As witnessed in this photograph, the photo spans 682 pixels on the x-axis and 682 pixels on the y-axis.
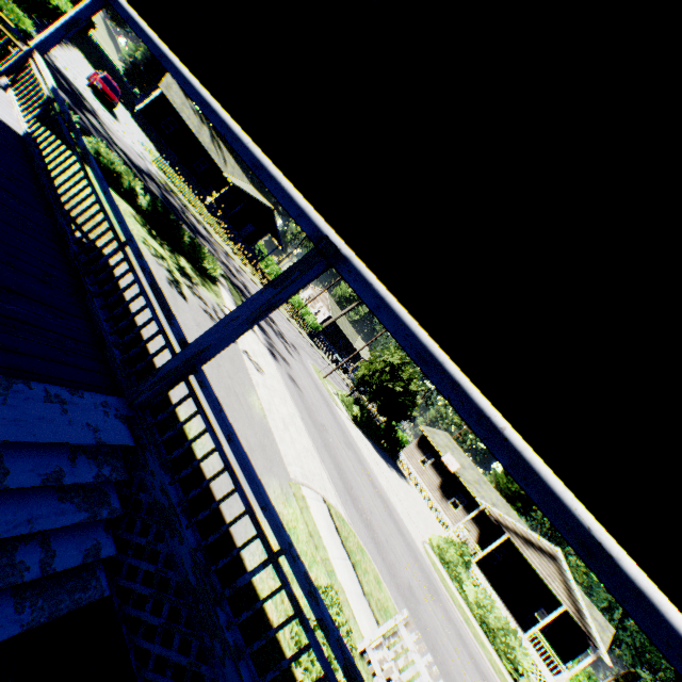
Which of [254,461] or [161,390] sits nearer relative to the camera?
[161,390]

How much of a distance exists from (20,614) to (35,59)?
37.5ft

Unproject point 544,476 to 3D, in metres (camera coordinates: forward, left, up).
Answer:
(3.06, -1.82, -1.22)

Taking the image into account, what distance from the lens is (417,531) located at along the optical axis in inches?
830

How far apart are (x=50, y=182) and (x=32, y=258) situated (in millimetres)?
2794

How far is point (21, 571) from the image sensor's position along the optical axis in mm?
2793

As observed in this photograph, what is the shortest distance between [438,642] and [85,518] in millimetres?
13027

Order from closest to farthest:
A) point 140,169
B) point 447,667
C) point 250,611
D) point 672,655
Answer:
point 672,655 → point 250,611 → point 447,667 → point 140,169

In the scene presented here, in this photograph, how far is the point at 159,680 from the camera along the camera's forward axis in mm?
3318

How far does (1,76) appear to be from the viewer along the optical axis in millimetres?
8266

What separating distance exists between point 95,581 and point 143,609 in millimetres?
819

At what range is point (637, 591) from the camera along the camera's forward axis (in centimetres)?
268

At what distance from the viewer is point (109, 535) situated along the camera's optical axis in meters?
3.63

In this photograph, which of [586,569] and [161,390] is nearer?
[161,390]

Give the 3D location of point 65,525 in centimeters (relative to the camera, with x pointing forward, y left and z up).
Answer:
(311, 251, -169)

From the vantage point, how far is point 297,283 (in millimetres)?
4297

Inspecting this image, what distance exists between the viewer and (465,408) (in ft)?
11.2

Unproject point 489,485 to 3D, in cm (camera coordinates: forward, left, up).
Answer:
(3712, -1618, -1572)

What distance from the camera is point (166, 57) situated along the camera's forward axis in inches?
268

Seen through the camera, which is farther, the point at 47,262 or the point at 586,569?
the point at 586,569

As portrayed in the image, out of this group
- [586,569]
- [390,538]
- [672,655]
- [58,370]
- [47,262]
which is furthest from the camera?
[586,569]

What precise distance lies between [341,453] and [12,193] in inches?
609

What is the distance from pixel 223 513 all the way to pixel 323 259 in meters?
4.99
